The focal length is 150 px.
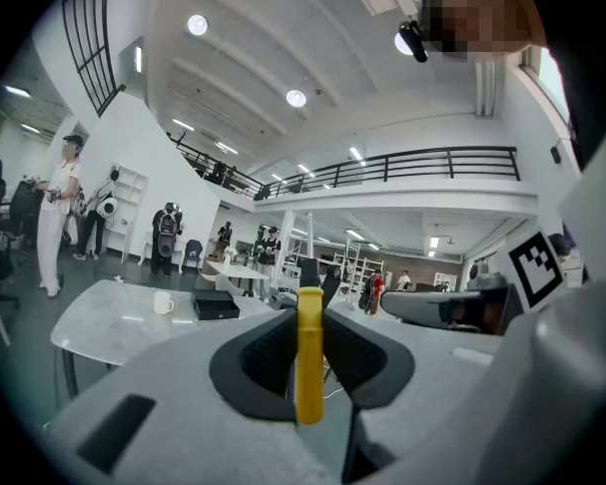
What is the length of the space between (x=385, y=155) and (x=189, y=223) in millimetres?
5088

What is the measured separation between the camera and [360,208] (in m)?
2.947

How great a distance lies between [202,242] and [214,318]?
3.707 meters

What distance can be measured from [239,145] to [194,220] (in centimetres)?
618.7

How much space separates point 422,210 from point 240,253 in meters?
7.240

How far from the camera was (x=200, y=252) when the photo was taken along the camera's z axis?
11.746ft

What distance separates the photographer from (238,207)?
6.069 metres

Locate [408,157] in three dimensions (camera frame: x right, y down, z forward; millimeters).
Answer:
(2305, -1858, 2573)

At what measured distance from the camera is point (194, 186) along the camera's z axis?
3267mm

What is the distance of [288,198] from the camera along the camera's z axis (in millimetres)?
4601

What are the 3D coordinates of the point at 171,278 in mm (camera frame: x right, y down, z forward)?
(-2735, 780, 2548)

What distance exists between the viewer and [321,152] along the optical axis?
6.155m

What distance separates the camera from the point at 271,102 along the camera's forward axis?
4534mm

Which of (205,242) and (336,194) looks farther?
(205,242)

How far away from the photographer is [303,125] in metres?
5.382

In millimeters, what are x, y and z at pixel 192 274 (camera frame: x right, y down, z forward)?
(-2737, 821, 3248)

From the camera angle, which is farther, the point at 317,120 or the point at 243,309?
the point at 317,120

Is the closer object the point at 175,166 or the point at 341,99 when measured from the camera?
the point at 175,166

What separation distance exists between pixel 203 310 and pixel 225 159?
9.635 meters

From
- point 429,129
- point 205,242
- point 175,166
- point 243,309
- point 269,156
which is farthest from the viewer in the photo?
point 269,156

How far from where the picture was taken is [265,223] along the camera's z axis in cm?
789.6

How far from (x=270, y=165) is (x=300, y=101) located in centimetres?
418.9

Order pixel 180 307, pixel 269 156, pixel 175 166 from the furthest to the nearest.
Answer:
pixel 269 156, pixel 175 166, pixel 180 307
